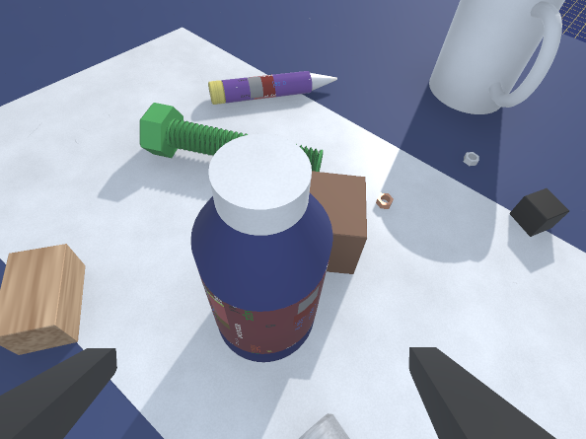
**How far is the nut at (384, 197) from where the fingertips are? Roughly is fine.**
17 cm

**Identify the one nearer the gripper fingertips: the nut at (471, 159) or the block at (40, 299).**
The block

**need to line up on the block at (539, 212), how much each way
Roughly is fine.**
Right 16 cm, up 1 cm

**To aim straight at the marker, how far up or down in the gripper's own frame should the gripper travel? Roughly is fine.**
Up 10 cm

